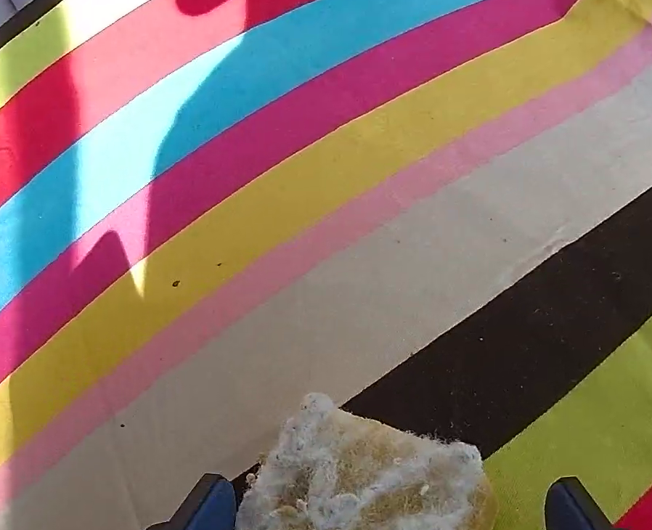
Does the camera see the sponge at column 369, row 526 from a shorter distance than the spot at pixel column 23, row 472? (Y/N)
Y
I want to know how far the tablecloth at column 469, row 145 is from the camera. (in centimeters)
About 20.5cm from the camera.
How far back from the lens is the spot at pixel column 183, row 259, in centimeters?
Its depth is about 21.1cm.
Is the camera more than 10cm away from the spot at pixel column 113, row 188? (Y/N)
Y
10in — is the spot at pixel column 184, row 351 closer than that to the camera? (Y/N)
Y
